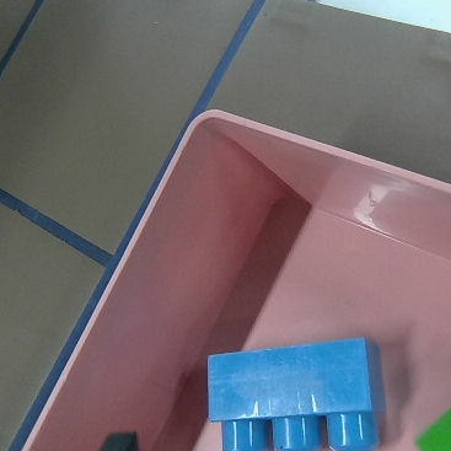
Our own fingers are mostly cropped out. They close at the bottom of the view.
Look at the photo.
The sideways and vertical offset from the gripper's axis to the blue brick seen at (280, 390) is 0.2 in to the left and 1.7 in down.
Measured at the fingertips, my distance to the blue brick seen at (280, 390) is 6.2 in.
